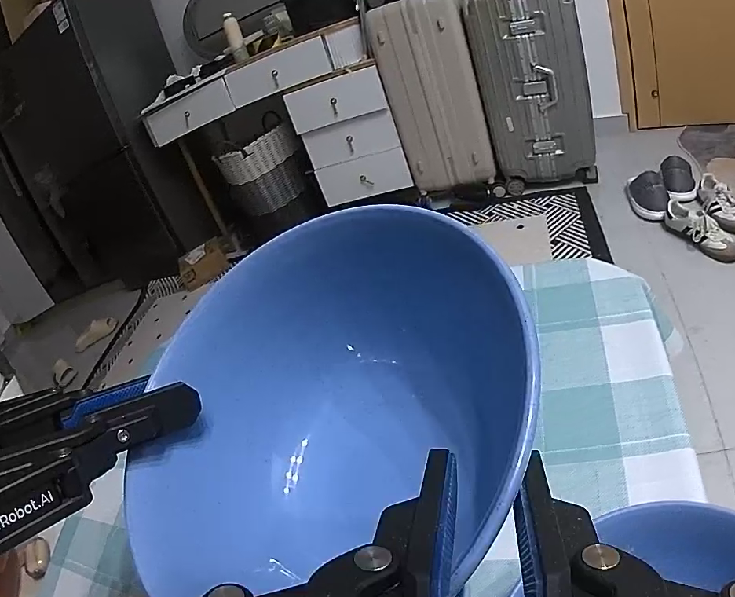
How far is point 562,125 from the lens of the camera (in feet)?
5.183

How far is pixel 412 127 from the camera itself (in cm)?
176.6

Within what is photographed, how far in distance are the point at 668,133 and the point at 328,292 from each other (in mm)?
2268

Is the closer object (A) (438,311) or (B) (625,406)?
(A) (438,311)

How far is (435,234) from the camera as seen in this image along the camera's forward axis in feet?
0.597

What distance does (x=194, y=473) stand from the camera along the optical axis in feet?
0.659

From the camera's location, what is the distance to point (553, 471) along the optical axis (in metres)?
0.355

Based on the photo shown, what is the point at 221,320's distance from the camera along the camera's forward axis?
222 millimetres

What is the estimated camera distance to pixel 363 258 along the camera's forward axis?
211 millimetres

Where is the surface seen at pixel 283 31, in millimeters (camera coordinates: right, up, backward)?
(-400, 1082, -1734)

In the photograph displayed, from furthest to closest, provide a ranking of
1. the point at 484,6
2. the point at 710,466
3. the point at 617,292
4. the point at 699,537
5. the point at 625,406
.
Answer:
the point at 484,6, the point at 710,466, the point at 617,292, the point at 625,406, the point at 699,537

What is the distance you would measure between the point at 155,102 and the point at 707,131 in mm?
2561

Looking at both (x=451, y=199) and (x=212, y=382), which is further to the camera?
(x=451, y=199)

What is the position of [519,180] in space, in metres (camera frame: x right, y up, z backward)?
(0.571, 0.468, -1.762)

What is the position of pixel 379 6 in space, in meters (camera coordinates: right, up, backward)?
(-0.017, 1.059, -1.524)

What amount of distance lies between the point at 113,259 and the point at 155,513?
271.9cm

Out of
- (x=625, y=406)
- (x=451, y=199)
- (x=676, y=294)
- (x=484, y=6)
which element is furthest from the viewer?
(x=451, y=199)

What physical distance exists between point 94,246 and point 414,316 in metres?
2.821

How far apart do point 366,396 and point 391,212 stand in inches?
3.33

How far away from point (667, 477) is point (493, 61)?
5.147 feet

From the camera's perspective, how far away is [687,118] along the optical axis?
1.874m

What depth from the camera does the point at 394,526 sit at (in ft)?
0.294

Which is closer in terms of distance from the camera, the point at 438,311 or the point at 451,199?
the point at 438,311
